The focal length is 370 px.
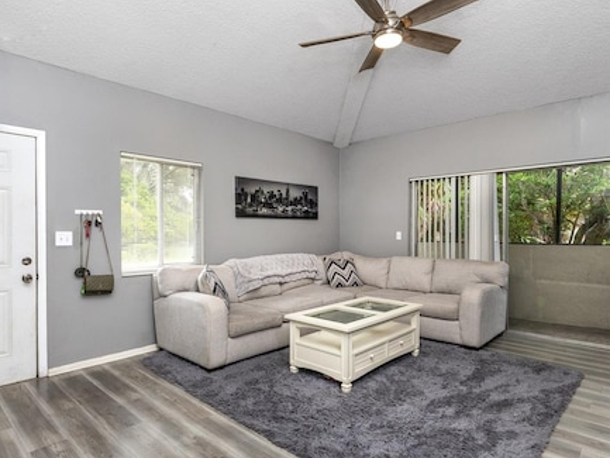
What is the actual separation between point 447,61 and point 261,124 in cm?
244

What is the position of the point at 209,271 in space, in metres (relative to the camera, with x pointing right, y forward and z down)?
(-0.97, 3.80, 0.43)

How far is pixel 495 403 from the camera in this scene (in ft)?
8.28

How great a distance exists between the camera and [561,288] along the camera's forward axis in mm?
5184

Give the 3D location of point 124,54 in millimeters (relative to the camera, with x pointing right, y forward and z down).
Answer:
(-1475, 3113, -1431)

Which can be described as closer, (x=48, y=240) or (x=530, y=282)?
(x=48, y=240)

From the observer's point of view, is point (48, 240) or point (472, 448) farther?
point (48, 240)

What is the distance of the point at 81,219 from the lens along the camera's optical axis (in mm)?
3388

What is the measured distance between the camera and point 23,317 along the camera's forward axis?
308cm

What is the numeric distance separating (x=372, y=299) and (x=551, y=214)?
11.8ft

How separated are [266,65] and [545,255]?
4.72 m

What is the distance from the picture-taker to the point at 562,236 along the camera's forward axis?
215 inches

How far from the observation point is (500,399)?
102 inches

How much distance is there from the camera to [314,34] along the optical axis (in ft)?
9.40

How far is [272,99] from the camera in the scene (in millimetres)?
4150

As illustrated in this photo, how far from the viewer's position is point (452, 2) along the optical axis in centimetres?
209

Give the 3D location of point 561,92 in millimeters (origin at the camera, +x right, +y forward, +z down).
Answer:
(2631, 3835, -1399)

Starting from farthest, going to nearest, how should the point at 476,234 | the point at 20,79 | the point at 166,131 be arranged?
the point at 476,234 > the point at 166,131 > the point at 20,79

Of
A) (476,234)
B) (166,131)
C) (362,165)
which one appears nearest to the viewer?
(166,131)

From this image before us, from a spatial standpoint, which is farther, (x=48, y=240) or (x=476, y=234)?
(x=476, y=234)

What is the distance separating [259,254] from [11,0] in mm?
3338

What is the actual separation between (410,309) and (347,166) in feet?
10.5

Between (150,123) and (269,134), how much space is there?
64.5 inches
